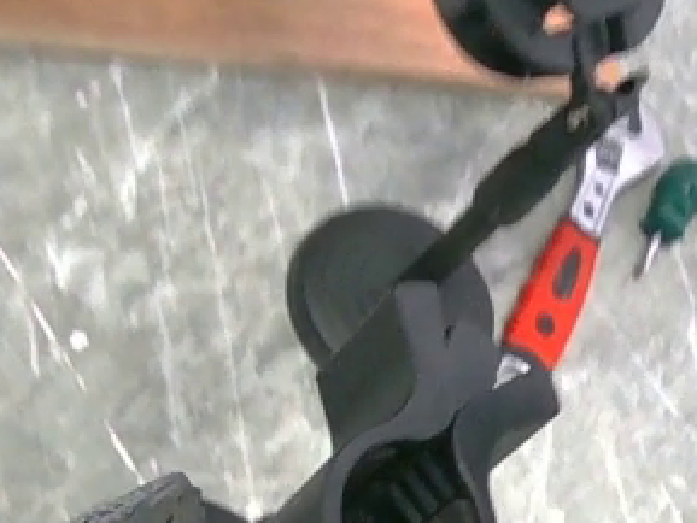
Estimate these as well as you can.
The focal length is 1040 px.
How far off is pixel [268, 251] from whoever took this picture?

52.6 cm.

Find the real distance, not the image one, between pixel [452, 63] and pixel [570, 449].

23.5 cm.

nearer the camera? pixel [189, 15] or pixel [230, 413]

Pixel [230, 413].

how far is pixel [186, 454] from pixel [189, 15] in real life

22.6 cm.

